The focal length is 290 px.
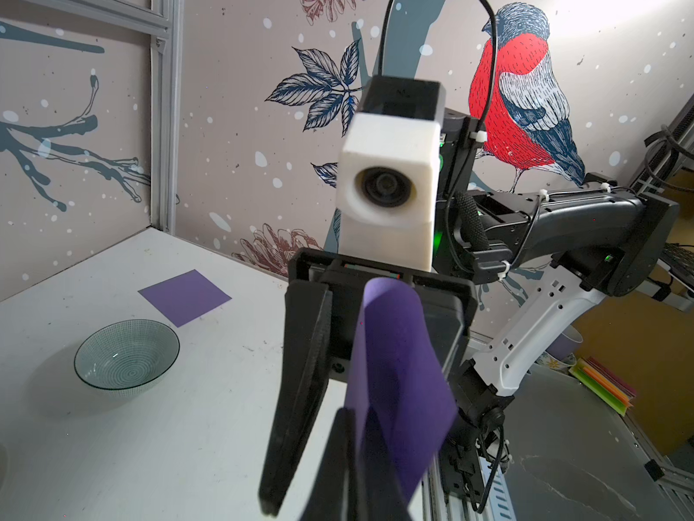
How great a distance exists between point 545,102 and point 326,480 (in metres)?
0.719

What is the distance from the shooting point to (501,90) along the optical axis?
0.561m

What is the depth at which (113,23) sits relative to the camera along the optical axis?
0.486m

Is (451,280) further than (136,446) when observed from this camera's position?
No

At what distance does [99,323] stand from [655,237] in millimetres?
790

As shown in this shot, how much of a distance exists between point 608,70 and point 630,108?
85 mm

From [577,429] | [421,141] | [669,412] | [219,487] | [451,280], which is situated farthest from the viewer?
[669,412]

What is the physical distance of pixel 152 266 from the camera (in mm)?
647

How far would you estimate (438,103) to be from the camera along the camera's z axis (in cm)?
9.6

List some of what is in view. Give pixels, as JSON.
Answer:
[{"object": "sheet", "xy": [395, 361]}]

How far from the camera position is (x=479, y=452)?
1.651 feet

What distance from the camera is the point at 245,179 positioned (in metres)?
0.729

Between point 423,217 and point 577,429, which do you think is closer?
point 423,217

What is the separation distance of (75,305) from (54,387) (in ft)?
0.509

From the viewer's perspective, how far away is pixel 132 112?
65.4 centimetres

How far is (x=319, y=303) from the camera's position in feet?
0.450

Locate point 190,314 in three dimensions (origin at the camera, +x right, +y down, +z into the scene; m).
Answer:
(-0.295, 0.095, 0.573)

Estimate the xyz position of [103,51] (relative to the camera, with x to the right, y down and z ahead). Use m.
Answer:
(-0.440, -0.356, 0.545)
